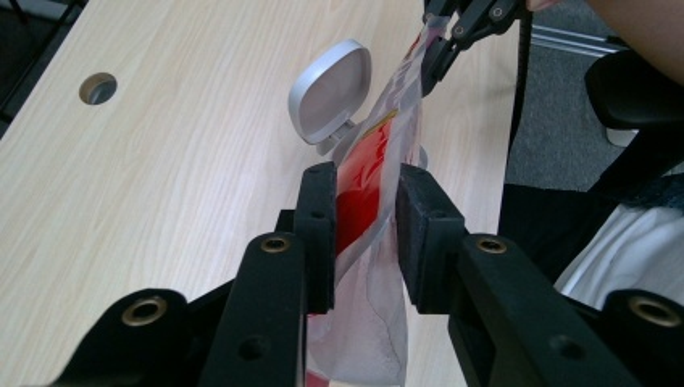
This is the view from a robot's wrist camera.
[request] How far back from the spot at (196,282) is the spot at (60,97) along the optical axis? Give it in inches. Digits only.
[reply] 3.2
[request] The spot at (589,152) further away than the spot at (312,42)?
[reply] yep
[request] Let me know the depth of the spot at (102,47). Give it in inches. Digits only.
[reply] 18.5
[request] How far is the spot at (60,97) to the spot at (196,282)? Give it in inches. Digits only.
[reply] 12.2
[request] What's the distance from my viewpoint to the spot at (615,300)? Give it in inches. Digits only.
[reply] 2.5
